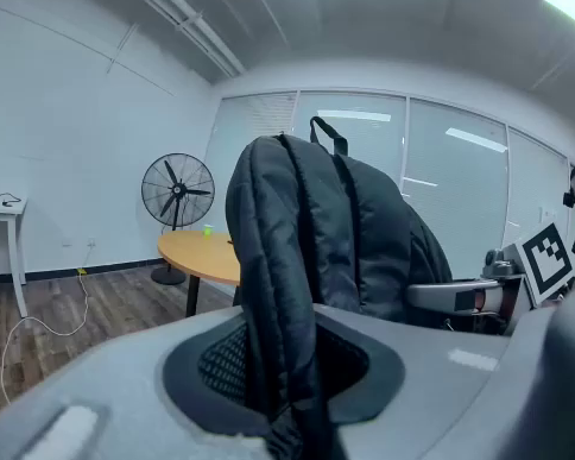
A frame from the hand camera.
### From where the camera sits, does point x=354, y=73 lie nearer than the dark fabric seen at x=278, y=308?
no

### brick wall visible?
no

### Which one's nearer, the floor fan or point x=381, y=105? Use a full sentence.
From the camera's viewpoint, the closer of the floor fan and point x=381, y=105 is point x=381, y=105.

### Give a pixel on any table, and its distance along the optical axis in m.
x=203, y=252, 1.0 m

